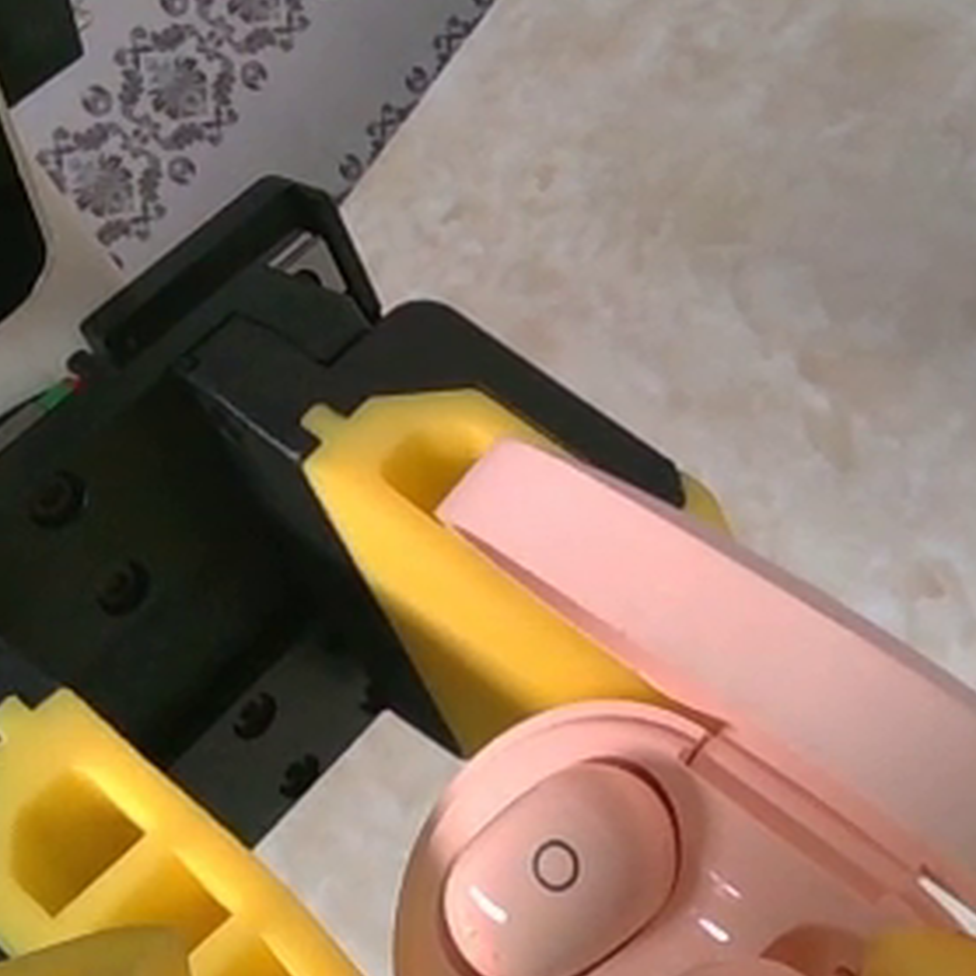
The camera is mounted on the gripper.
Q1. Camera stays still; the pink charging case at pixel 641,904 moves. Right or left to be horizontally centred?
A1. left

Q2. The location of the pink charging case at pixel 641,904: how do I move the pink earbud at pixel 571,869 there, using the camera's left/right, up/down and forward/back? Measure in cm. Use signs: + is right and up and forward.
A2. (0.6, -0.3, -0.1)

